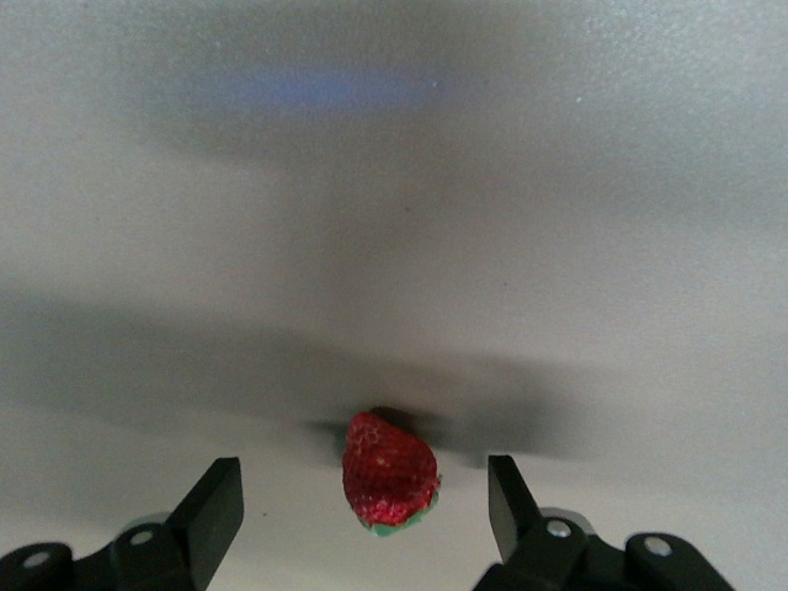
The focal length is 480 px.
lateral offset of the red strawberry from the gripper fingers? Report lengths in millimeters.
8 right
In the gripper frame, what's the up/down move from the current aim to the red strawberry? Report lengths in millimeters.
9 up
